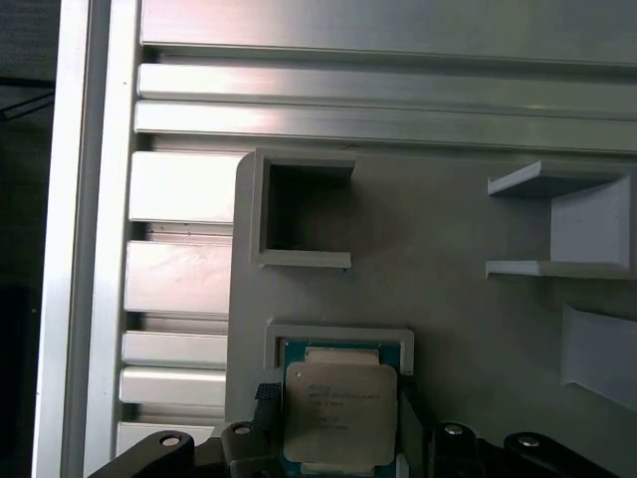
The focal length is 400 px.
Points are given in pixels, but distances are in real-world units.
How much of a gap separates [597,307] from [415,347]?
80 mm

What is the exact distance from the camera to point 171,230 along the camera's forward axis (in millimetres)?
178

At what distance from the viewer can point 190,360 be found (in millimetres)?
173

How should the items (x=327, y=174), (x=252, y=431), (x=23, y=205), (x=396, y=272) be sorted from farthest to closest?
(x=23, y=205) → (x=396, y=272) → (x=327, y=174) → (x=252, y=431)

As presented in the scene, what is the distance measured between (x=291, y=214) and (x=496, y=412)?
0.120 m

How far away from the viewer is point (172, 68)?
0.178 m

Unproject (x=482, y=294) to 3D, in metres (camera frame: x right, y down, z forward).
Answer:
(0.070, 0.022, 0.166)

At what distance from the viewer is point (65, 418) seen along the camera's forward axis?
0.172 meters

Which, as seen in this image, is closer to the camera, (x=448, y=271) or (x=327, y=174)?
(x=327, y=174)

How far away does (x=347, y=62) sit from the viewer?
0.179 meters

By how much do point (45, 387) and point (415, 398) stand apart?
0.518 ft

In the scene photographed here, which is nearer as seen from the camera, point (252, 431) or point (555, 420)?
point (252, 431)

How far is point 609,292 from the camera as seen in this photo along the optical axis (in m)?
0.167

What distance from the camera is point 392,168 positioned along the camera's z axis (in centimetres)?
16.9

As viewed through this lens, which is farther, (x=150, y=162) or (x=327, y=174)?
(x=150, y=162)

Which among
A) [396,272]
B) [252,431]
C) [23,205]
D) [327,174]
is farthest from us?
[23,205]

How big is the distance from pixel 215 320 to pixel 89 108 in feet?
0.367

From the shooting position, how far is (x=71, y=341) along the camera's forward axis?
0.173m

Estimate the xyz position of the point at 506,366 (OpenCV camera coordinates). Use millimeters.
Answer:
(80, 52, 165)

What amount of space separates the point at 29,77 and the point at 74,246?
1.199 m

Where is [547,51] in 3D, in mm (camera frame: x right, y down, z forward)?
(105, -87, 177)

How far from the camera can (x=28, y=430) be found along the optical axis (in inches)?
39.51

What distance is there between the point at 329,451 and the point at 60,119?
0.183 m
